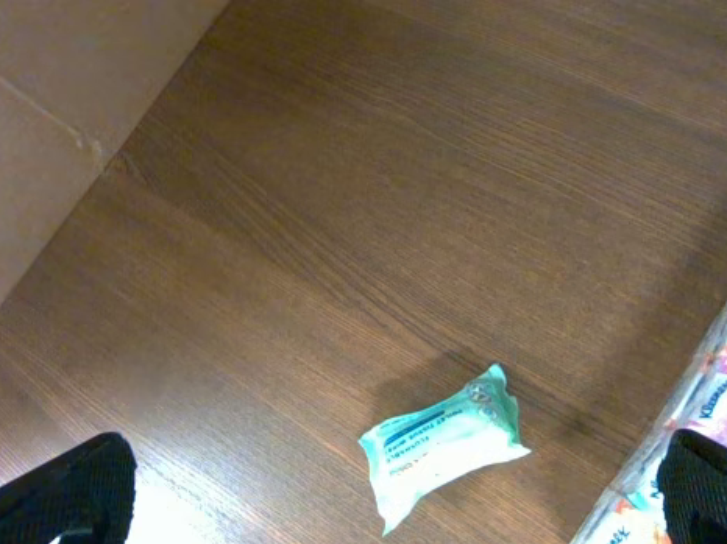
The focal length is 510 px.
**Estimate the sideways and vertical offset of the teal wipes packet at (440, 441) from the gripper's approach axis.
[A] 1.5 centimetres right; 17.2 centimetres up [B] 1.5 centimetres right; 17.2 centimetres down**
B

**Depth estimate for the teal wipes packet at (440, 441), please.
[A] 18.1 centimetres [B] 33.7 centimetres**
B

